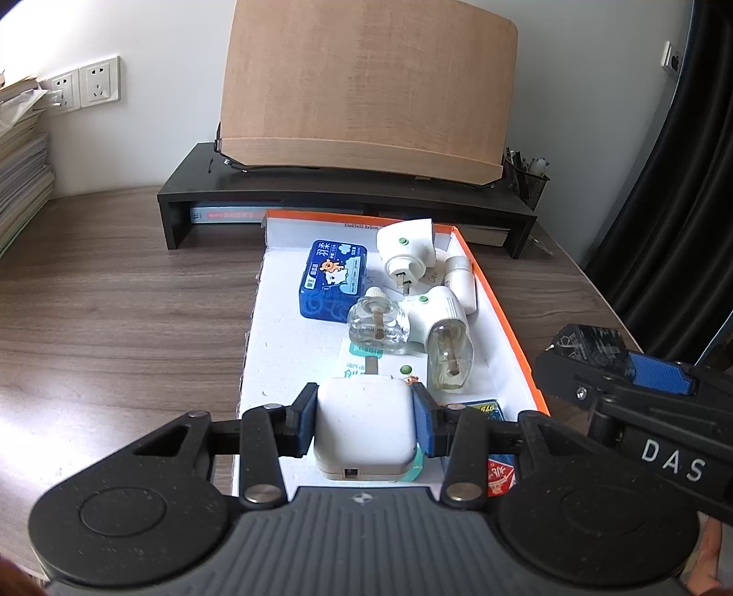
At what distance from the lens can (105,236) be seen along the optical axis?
36.5 centimetres

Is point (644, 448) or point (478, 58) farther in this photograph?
point (478, 58)

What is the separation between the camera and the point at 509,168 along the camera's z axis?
0.543 metres

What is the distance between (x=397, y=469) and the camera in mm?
116

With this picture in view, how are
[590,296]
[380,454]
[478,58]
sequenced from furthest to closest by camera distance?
[590,296], [478,58], [380,454]

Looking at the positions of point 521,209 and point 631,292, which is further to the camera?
point 631,292

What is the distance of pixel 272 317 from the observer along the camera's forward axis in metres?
0.313

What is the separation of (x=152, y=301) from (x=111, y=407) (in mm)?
125

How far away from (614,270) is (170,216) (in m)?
0.950

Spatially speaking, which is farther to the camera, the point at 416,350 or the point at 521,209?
the point at 521,209

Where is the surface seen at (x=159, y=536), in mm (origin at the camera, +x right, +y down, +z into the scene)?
(-36, 39, 42)

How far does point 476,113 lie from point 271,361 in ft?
1.342

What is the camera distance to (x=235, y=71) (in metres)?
0.313

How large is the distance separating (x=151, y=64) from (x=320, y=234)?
413 mm

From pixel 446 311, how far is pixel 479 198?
0.742 feet

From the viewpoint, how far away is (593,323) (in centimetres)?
39.6

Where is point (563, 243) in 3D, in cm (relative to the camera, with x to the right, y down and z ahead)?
(51.0, -17.8, 75.9)

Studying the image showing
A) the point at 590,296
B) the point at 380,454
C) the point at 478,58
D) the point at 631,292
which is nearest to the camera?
the point at 380,454

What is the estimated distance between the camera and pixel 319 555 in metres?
0.044

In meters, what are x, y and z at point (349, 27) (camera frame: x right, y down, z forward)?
(-0.019, -0.350, 0.310)

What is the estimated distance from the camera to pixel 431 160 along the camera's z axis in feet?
1.339

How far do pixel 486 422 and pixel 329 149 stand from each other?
1.230 feet

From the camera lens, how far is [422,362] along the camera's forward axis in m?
0.261
